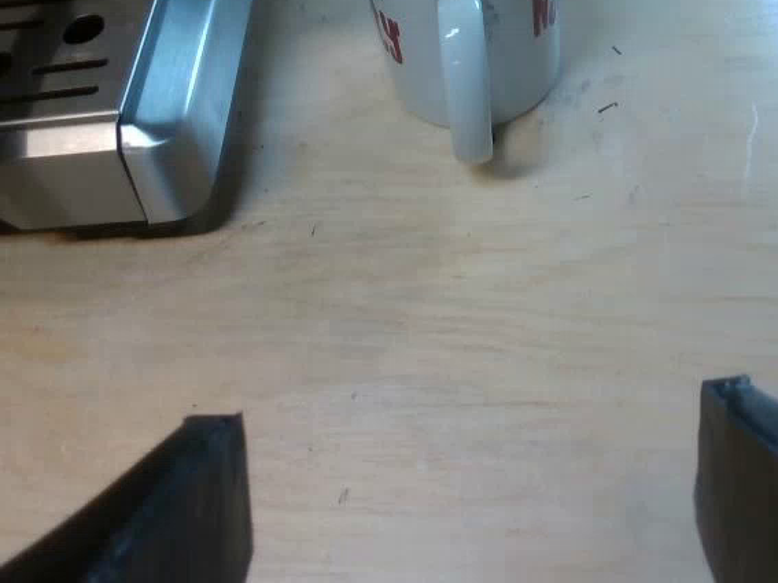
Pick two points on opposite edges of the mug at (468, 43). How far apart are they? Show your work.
Physical size ≈ 7.5 cm
Edge pixels: (384, 45), (559, 41)
Size in pixels = √((559 − 384)² + (45 − 41)²) = 175 px
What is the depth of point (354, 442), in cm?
30.0
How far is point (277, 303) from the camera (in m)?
0.338
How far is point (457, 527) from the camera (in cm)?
27.8
